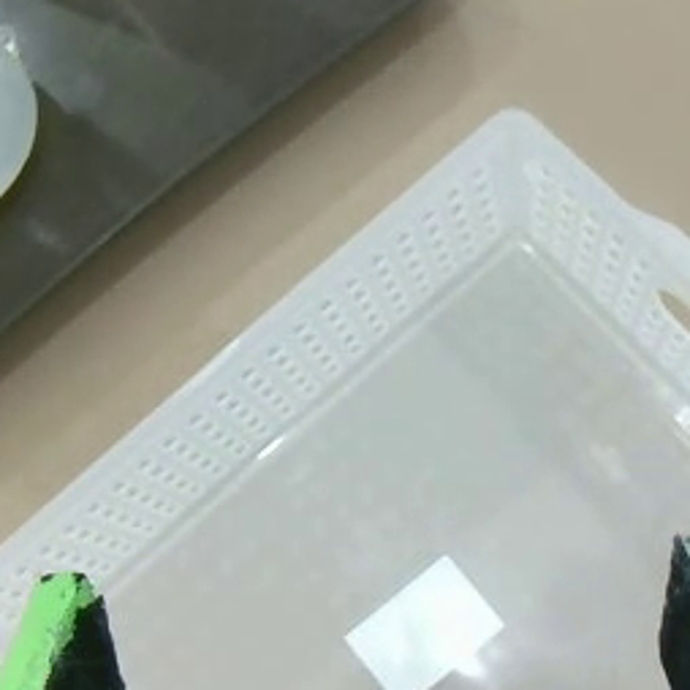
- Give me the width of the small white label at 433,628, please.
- 5.0 centimetres
